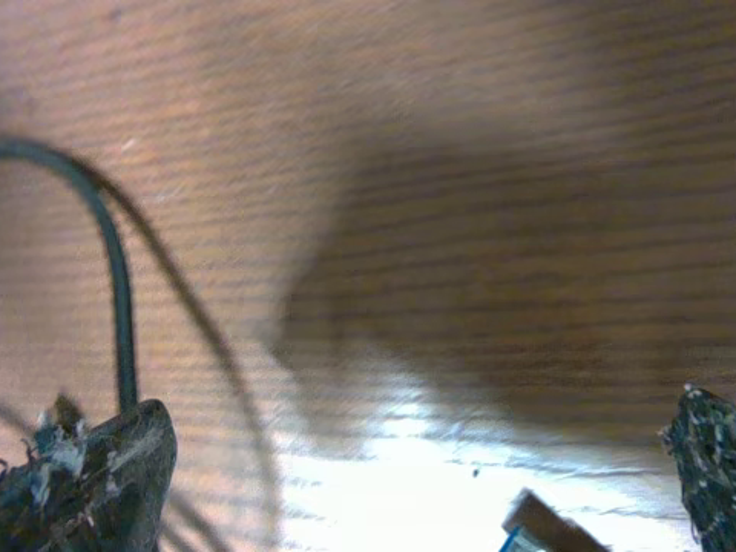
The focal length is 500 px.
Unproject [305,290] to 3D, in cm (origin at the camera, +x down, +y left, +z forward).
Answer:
(0.4, 1.5, 12.8)

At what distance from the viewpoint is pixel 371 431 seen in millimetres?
123

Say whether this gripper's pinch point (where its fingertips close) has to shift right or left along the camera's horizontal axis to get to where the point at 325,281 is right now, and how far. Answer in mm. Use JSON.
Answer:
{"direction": "left", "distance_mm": 18}

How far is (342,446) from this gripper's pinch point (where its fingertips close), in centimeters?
3.5

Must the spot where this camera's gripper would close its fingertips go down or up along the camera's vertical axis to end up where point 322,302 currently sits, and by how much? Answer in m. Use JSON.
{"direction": "up", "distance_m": 0.028}

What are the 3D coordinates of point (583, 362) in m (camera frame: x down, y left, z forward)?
(0.019, -0.047, 0.105)

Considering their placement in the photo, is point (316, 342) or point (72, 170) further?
point (72, 170)

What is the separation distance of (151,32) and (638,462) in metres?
0.164

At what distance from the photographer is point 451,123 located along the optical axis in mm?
114

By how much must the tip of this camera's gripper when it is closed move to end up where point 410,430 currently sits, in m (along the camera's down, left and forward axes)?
(0.003, -0.002, 0.025)

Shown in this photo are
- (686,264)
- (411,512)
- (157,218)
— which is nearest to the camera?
(686,264)

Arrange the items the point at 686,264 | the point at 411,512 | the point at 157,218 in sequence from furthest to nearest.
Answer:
the point at 157,218, the point at 411,512, the point at 686,264

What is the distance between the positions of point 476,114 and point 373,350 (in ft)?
0.199

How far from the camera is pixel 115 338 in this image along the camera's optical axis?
0.490ft

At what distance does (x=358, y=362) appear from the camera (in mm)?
123

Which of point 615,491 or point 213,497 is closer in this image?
point 615,491

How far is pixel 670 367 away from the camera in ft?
0.325

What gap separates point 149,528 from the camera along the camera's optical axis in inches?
3.49

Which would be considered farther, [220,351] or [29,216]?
[29,216]

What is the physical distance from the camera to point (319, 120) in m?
0.125

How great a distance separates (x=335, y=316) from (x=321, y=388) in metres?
0.019

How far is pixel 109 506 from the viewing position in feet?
0.252

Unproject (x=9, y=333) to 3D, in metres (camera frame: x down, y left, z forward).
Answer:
(0.018, 0.111, 0.164)

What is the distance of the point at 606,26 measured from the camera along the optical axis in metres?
0.101

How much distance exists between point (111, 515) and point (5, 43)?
6.00 inches

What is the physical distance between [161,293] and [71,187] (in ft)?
0.145

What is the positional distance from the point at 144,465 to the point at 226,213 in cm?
6.9
